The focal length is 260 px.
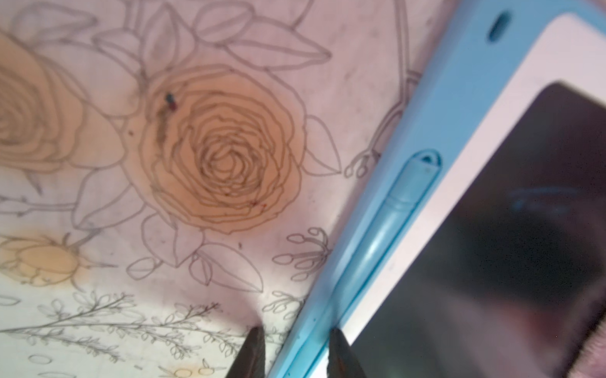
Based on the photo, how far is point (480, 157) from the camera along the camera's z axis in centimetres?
6.3

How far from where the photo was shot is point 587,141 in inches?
2.47

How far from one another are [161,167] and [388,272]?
69mm

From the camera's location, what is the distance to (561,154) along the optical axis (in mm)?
64

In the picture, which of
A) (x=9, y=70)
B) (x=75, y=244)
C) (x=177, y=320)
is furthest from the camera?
(x=177, y=320)

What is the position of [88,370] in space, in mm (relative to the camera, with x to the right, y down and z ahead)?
(-79, 63, 95)

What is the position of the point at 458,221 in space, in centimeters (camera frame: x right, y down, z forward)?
(4.4, 0.9, 7.3)

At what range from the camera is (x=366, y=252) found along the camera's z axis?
2.94 inches

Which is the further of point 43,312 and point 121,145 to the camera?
point 43,312

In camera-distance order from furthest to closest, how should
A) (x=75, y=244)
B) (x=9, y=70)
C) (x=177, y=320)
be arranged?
(x=177, y=320)
(x=75, y=244)
(x=9, y=70)

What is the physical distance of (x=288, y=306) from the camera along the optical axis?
90 mm

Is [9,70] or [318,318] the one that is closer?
[9,70]

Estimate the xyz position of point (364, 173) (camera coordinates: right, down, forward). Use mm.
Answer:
(15, -4, 65)

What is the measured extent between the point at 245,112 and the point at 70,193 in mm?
44

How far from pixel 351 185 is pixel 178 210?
0.144 feet

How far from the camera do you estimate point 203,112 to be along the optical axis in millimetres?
53

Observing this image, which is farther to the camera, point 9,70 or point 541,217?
point 541,217

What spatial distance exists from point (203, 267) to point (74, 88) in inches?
1.95

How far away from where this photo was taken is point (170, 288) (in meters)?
0.078

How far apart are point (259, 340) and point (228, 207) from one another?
0.047 meters

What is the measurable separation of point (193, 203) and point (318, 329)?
0.202 feet

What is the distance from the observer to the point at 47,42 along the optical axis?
44 mm

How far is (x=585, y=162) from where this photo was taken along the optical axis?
6.6cm
